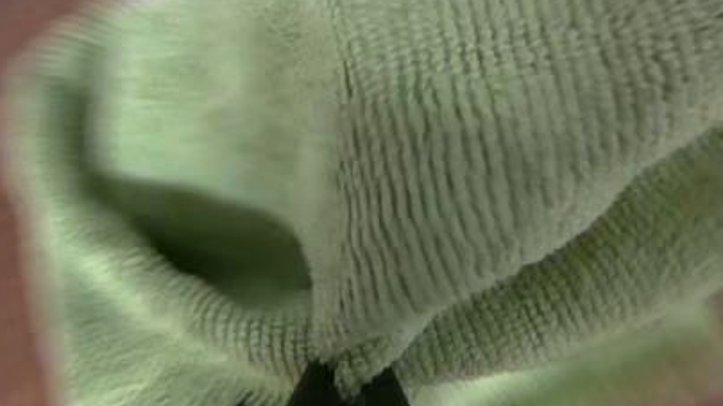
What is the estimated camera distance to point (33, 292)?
0.673 feet

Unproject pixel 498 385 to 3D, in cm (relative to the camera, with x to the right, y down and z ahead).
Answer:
(3.8, 5.1, 16.4)

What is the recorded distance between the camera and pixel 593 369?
16.6cm

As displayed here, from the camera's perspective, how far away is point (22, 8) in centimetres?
21.7

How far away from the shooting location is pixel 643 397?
0.536ft

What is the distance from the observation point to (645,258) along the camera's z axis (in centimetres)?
12.5

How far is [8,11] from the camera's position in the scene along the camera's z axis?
21.8cm

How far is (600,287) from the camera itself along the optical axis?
0.12 metres

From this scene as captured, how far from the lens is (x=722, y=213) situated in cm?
12.4

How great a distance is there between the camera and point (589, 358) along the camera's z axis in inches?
6.51
